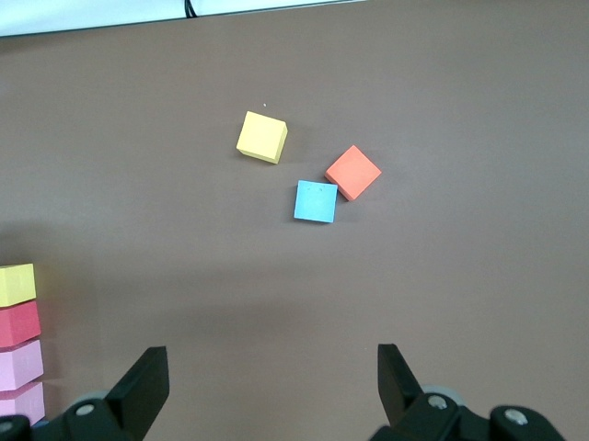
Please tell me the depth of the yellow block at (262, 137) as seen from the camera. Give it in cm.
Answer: Estimated at 55.1 cm.
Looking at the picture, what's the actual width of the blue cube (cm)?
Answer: Maybe 6.0 cm.
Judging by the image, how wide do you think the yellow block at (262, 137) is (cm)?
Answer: Something like 6.6 cm.
